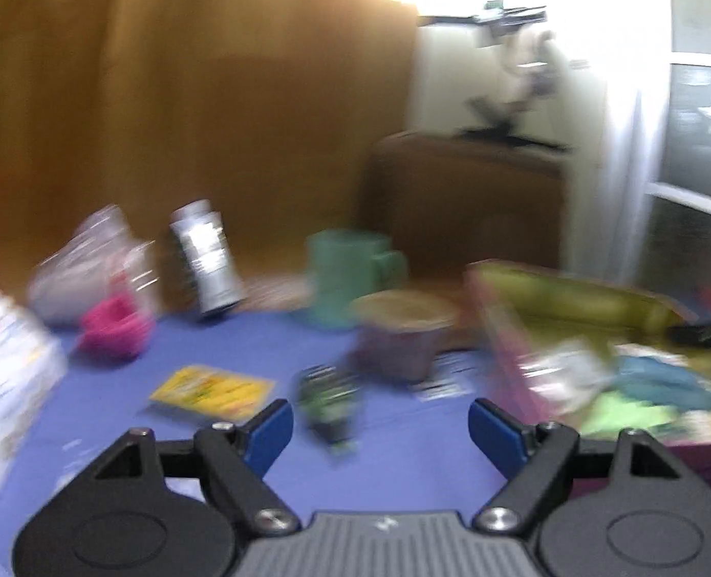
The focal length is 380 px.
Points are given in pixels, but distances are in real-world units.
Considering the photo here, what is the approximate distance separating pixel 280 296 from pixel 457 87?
0.373 metres

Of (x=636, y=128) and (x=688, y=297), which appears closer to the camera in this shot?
(x=688, y=297)

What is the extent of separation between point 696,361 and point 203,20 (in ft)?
2.365

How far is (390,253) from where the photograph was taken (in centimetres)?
49.1

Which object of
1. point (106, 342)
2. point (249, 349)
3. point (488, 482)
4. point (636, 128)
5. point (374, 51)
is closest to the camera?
point (488, 482)

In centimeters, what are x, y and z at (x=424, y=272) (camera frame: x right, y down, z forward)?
(9.2, -2.1, 50.8)

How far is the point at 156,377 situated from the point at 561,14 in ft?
2.513

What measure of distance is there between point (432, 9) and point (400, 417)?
506mm

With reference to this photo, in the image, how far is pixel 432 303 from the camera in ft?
1.162

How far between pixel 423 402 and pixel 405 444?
2.08 inches

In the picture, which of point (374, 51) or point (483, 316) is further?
point (374, 51)

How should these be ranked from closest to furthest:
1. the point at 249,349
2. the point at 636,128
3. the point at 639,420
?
1. the point at 639,420
2. the point at 249,349
3. the point at 636,128

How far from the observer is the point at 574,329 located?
42.0cm

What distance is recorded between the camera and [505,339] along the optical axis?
0.250 meters

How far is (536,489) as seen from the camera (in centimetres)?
6.2

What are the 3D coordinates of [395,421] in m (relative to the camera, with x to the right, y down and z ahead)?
(0.028, 0.095, 0.261)

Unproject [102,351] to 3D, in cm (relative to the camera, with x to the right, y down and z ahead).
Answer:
(-24.7, 5.5, 30.8)

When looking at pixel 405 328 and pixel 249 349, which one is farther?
pixel 249 349

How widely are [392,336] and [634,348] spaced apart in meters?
0.306

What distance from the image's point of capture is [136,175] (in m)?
0.401

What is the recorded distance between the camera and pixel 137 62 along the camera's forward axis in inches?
13.63

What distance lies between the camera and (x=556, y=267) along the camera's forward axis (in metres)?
0.587

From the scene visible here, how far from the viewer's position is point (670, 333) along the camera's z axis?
0.369 meters
